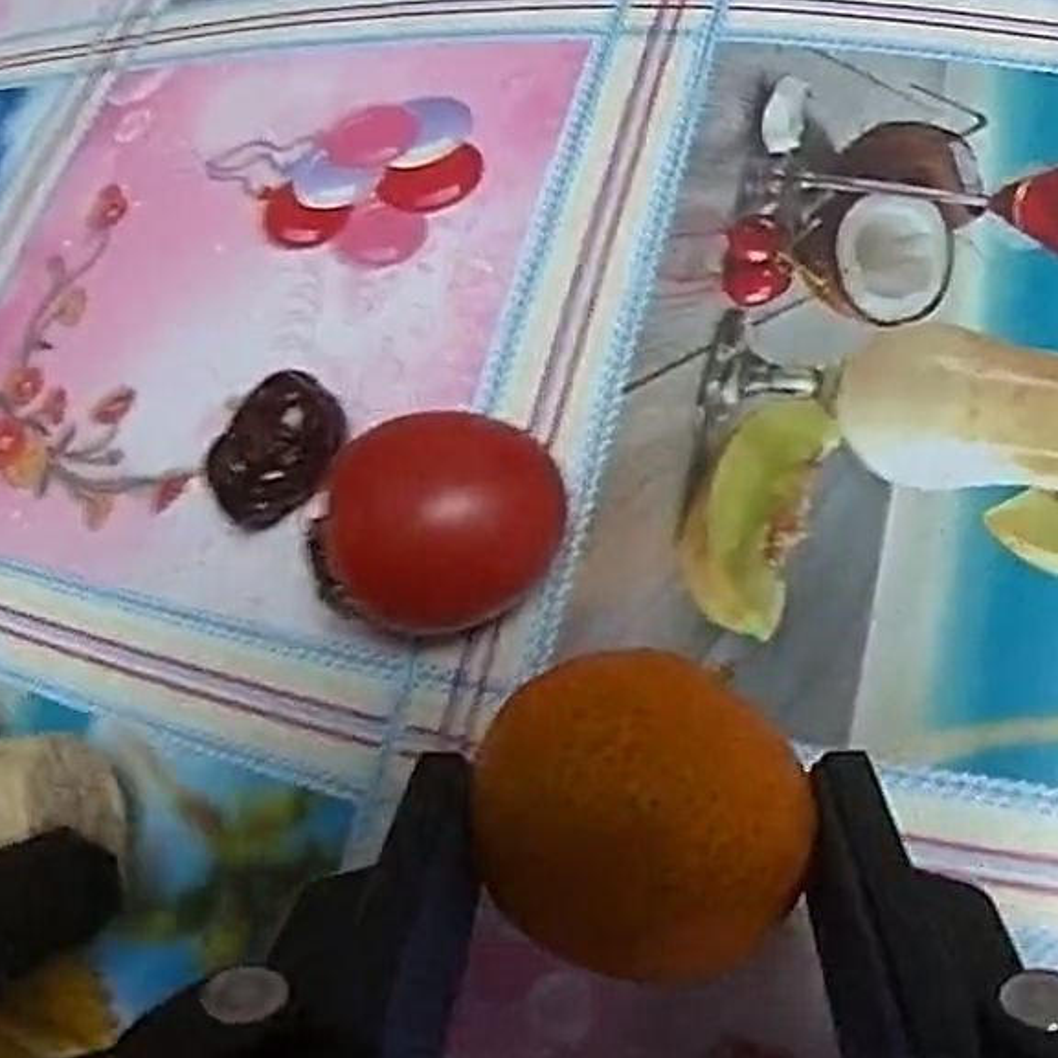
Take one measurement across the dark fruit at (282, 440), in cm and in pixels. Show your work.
True size ≈ 2.6 cm
Endpoints: (230, 522), (319, 382)
Size in the image = sqrt((319 - 230)^2 + (522 - 382)^2) = 166 px
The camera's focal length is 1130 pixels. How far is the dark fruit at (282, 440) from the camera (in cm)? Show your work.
Distance = focal length * true size / size in the image = 1130 * 2.6 / 166 = 17.7 cm
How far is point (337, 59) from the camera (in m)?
0.218
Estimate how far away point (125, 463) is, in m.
0.190
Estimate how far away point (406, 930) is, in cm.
8.8
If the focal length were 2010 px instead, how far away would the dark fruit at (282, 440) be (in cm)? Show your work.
Distance = focal length * true size / size in the image = 2010 * 2.6 / 166 = 31.5 cm
